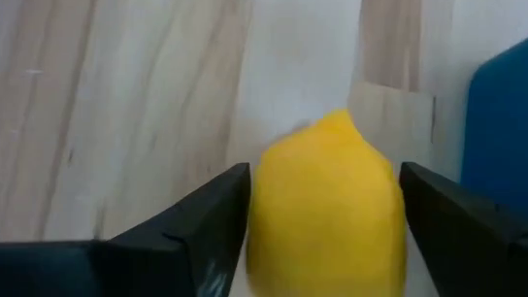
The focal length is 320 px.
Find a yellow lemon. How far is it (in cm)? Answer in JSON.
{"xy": [325, 248], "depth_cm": 8.2}
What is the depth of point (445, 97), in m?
0.136
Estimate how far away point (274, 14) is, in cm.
12.4
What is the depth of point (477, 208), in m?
0.072
